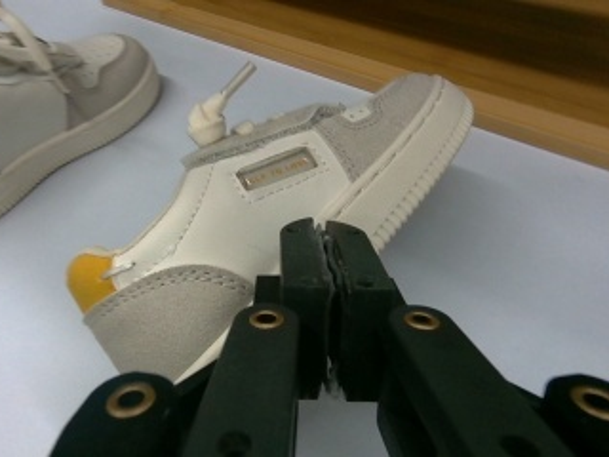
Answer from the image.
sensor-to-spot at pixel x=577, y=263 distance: 18 cm.
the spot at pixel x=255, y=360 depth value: 6 cm.
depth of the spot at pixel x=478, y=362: 6 cm.
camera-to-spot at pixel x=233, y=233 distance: 13 cm.
